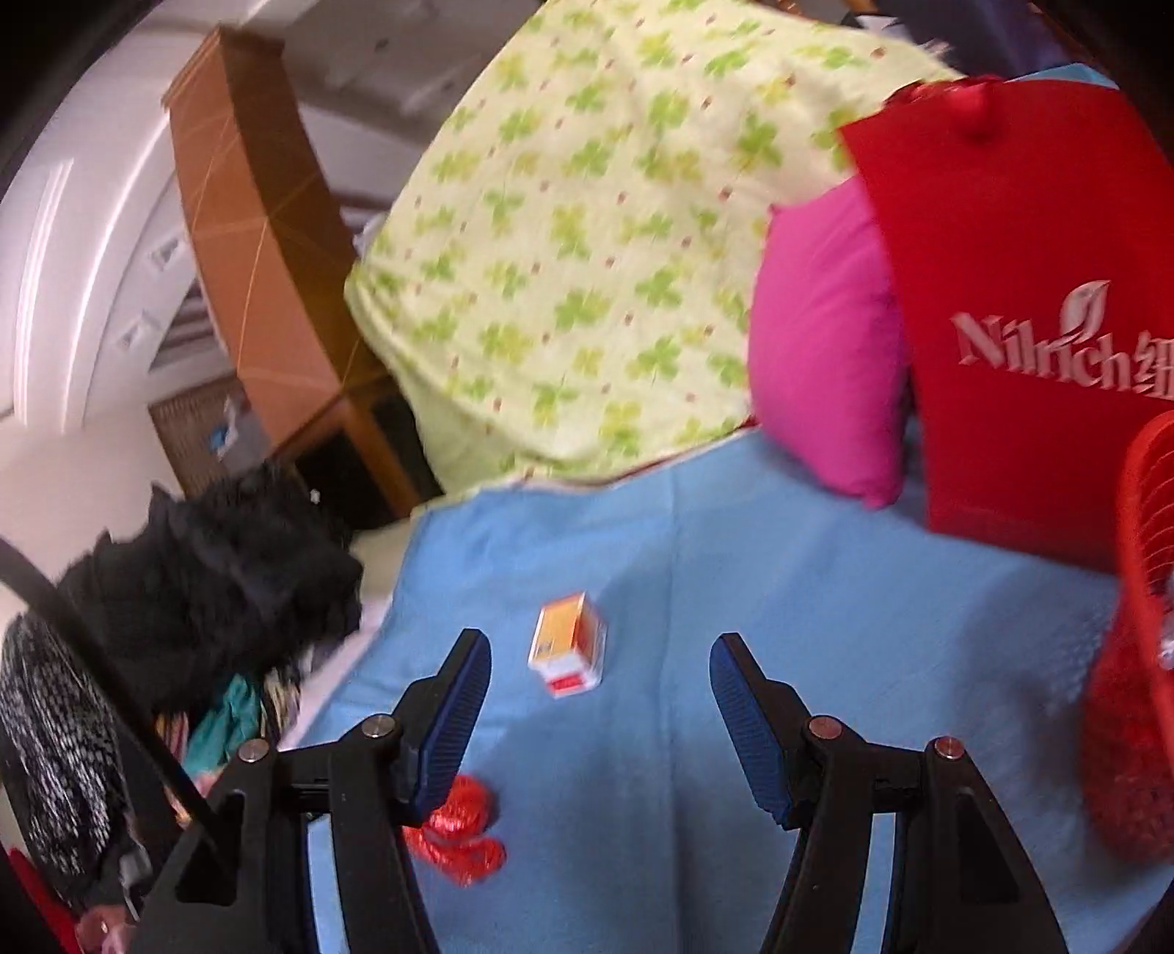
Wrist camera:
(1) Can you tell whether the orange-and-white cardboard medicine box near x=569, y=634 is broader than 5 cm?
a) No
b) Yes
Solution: b)
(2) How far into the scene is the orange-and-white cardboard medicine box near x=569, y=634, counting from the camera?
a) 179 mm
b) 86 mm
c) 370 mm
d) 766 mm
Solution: c)
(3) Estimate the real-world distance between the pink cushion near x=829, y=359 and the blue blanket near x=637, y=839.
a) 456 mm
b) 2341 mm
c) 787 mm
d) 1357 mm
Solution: a)
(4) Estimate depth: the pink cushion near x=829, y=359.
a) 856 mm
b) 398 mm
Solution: b)
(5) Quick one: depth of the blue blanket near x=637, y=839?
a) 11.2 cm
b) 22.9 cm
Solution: b)
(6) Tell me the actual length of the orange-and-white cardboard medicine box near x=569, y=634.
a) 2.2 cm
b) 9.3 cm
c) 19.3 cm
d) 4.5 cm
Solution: b)
